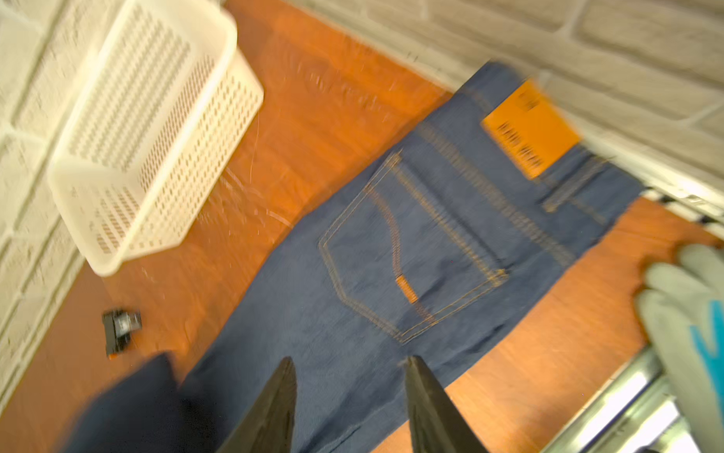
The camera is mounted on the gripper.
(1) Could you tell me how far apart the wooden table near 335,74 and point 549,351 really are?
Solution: 38.4 centimeters
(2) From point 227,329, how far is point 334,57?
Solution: 38.1 centimeters
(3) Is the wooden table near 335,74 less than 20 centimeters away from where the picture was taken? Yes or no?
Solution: no
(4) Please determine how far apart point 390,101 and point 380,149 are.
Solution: 5.7 centimeters
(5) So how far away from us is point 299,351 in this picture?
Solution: 32.8 centimeters
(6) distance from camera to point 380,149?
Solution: 32.5 centimeters
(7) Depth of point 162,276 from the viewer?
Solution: 43.8 centimeters
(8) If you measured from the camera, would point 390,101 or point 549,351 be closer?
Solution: point 549,351
